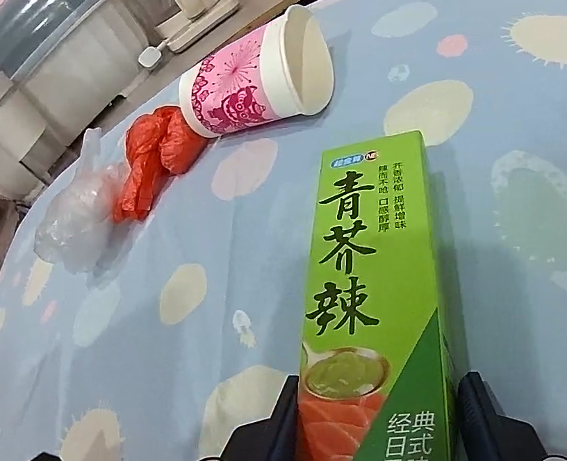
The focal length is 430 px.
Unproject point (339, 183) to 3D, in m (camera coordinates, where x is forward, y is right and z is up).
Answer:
(0.150, 0.019, 0.016)

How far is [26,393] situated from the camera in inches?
10.31

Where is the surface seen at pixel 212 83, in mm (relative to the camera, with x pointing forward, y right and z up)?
(253, -47, 90)

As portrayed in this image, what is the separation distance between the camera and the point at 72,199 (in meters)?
0.253

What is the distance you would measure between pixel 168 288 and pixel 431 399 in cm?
16.3

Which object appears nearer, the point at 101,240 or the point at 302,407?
the point at 302,407

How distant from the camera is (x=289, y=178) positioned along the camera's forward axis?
219 millimetres

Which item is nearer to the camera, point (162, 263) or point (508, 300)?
point (508, 300)

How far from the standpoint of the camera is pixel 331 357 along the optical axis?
10.8 cm

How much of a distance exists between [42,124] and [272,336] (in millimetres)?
594

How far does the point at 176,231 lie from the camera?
24.9 centimetres

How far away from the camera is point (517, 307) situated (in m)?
0.118

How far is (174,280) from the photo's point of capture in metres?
0.223

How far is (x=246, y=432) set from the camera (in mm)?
94

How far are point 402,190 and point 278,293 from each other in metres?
0.069

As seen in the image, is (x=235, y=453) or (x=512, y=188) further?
(x=512, y=188)

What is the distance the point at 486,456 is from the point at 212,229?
0.595ft

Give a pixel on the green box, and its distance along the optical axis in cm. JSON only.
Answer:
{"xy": [376, 302], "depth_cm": 11.3}
